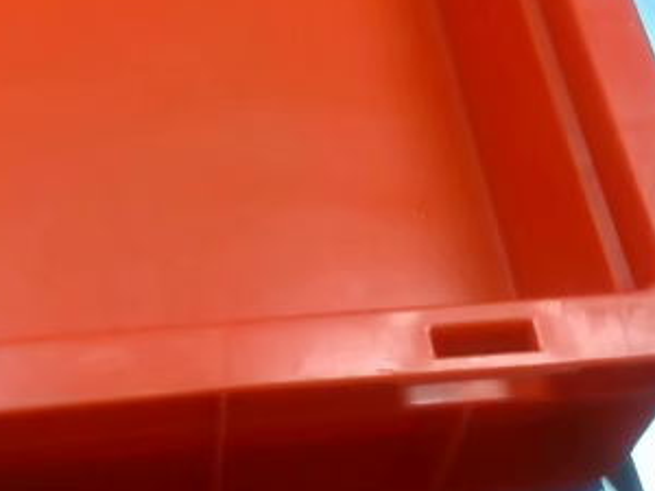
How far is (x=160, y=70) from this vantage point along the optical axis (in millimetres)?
400

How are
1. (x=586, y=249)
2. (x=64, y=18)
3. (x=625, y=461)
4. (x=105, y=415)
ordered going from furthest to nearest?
(x=64, y=18)
(x=625, y=461)
(x=586, y=249)
(x=105, y=415)

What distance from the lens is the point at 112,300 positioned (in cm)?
35.9

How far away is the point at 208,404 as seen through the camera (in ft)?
0.873

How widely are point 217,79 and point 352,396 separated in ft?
0.513

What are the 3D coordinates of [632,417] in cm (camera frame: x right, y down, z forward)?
(6.7, 3.8, 30.9)

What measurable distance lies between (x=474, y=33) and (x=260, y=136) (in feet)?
0.227

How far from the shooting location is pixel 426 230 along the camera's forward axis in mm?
382

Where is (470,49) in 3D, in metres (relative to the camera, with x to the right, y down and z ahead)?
(0.042, -0.058, 0.394)

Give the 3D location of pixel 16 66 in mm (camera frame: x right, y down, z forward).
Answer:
(-94, -54, 395)

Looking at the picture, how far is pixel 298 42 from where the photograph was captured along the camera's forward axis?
411mm

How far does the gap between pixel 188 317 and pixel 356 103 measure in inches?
3.48

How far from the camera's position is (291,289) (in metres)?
0.367

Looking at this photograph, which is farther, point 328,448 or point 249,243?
point 249,243

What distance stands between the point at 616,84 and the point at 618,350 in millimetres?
68

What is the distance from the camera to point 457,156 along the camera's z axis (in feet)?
1.298

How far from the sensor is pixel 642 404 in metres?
0.302

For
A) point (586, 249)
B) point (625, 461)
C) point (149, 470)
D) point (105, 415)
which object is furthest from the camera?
point (625, 461)

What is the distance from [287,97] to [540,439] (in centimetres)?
13.8

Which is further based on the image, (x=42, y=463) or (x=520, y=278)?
(x=520, y=278)

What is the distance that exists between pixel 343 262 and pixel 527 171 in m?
0.056

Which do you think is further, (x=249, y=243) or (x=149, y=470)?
(x=249, y=243)

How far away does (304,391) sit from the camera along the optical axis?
267 mm
